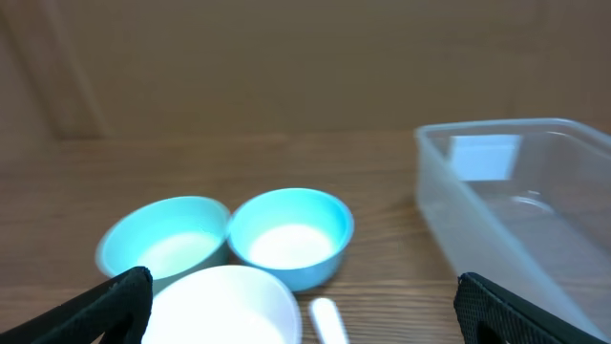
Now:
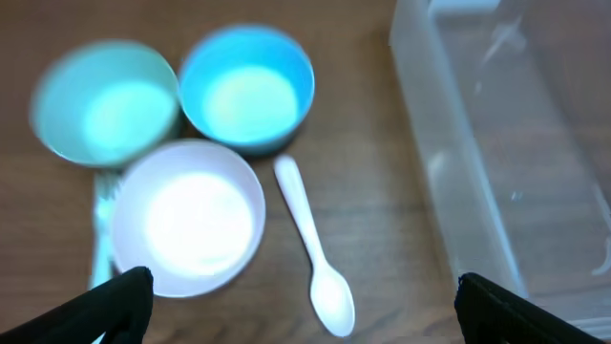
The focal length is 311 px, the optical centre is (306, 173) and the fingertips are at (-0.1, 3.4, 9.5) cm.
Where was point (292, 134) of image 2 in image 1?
[330, 275]
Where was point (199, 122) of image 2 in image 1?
[242, 252]
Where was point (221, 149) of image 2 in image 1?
[260, 271]
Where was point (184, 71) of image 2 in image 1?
[239, 210]
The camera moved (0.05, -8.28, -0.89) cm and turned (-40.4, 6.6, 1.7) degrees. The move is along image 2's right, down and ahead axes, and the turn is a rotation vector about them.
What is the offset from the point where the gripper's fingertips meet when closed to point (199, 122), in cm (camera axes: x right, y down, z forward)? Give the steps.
Same point in image 1: (242, 252)
Lens distortion: small
With the camera's turn undone = (242, 252) rotated by (40.4, -6.6, -1.7) degrees = (194, 22)
Disparity in y = 22 - 122 = -100 px
Pixels from centre = 22 - 173 = -151 px
Depth = (focal length * move down - pixels from centre * move ahead) / disparity = (311 * (-8.28) - (-151) * (-0.89)) / (-100) = (-2575.08 - 134.39) / (-100) = -2709.47 / (-100) = 27.1 cm
Right of the camera = (x - centre x) * depth / focal length = (199 - 306) * 27.1 / 311 = -9.3 cm
Down from the camera = (y - centre y) * depth / focal length = (122 - 173) * 27.1 / 311 = -4.4 cm
From the fingertips = (right, down, depth) - fingertips = (-9.3, -4.4, 27.1) - (-0.1, 3.4, 9.5) = (-9.2, -7.8, 17.6) cm
Is that point where the fingertips would close? no
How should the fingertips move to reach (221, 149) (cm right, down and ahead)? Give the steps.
Same point in image 1: (260, 271)
Lens distortion: small
With the camera's turn undone = (260, 271) rotated by (40.4, -6.6, -1.7) degrees = (218, 43)
Disparity in y = 43 - 149 = -106 px
Pixels from centre = 43 - 173 = -130 px
Depth = (focal length * move down - pixels from centre * move ahead) / disparity = (311 * (-8.28) - (-130) * (-0.89)) / (-106) = (-2575.08 - 115.7) / (-106) = -2690.78 / (-106) = 25.4 cm
Right of the camera = (x - centre x) * depth / focal length = (221 - 306) * 25.4 / 311 = -6.9 cm
Down from the camera = (y - centre y) * depth / focal length = (149 - 173) * 25.4 / 311 = -2.0 cm
From the fingertips = (right, down, depth) - fingertips = (-6.9, -2.0, 25.4) - (-0.1, 3.4, 9.5) = (-6.8, -5.4, 15.9) cm
Is that point where the fingertips would close? no
